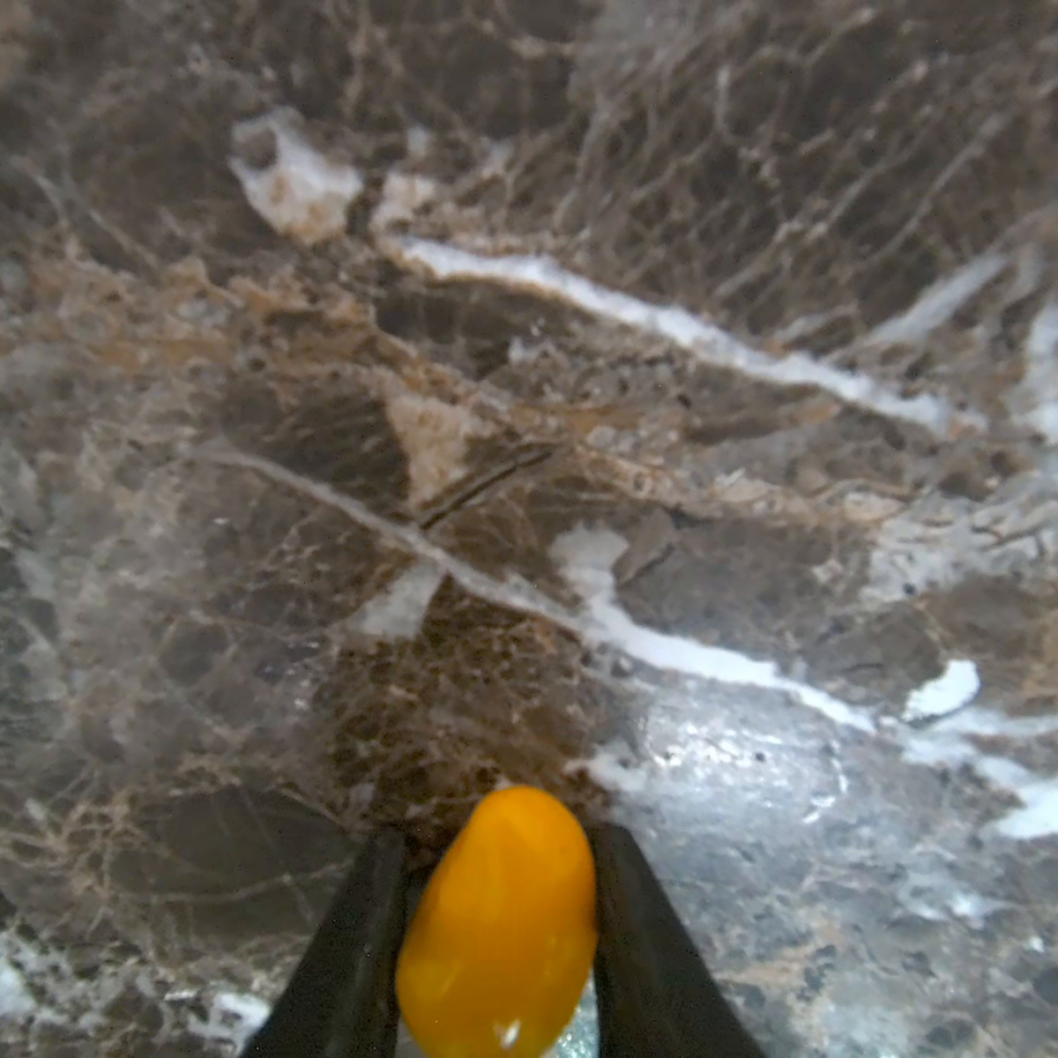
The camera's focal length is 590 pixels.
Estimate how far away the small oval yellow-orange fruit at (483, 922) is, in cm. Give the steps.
Real size ≈ 2.5 cm
Opposite edges: (421, 898), (590, 965)
Apparent size = sqrt((590 - 421)^2 + (965 - 898)^2) = 182 px
Depth = focal length * real size / apparent size = 590 * 2.5 / 182 = 8.1 cm
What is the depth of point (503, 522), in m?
0.087
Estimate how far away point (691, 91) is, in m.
0.078
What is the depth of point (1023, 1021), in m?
0.106
